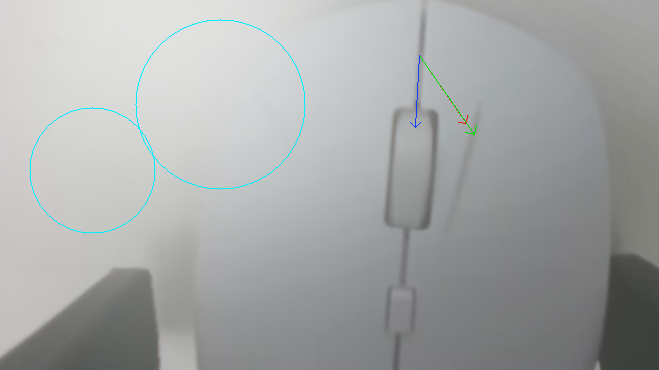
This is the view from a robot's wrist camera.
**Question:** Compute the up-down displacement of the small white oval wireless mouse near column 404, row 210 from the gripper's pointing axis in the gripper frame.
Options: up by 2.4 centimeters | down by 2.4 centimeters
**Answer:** up by 2.4 centimeters

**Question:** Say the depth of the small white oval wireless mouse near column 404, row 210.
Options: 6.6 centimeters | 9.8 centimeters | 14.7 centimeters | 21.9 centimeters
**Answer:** 9.8 centimeters

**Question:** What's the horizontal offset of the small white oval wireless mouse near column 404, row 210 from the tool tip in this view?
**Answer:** right by 0.4 centimeters

